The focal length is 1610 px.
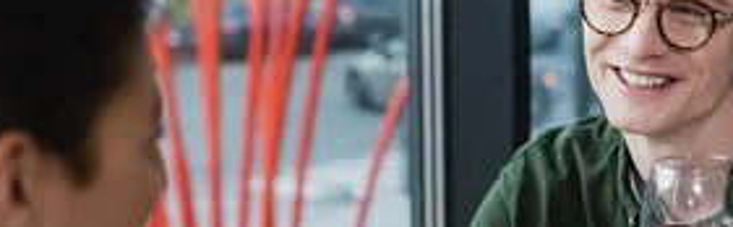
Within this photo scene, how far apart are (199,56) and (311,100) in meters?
0.20

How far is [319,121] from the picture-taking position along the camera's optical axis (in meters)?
2.26

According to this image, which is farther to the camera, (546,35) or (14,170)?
(546,35)

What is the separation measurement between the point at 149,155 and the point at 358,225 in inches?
55.8

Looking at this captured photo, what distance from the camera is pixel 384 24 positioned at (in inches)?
93.8

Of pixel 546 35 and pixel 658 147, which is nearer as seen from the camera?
pixel 658 147

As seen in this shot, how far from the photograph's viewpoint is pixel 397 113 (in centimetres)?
242

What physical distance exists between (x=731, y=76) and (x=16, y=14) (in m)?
0.93

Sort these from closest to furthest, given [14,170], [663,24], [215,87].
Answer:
1. [14,170]
2. [663,24]
3. [215,87]

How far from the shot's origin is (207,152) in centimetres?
216

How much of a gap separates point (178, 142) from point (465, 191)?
48 centimetres

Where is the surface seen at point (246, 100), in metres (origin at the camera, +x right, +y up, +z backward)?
(-0.16, 0.02, -2.16)

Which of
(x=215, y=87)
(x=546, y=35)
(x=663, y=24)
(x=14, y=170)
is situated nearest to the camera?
(x=14, y=170)

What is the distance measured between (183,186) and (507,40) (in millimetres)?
507

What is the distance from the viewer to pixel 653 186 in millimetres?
1412

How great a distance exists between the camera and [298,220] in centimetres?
229

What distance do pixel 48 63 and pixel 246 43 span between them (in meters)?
1.27

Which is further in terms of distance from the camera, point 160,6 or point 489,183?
point 489,183

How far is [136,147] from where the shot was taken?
95cm

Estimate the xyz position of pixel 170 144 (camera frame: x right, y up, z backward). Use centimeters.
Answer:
(-25, -4, -213)

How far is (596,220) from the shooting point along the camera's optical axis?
1.66 metres

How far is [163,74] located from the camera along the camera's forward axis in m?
2.06

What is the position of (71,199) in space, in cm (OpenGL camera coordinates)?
(-16, -5, -91)
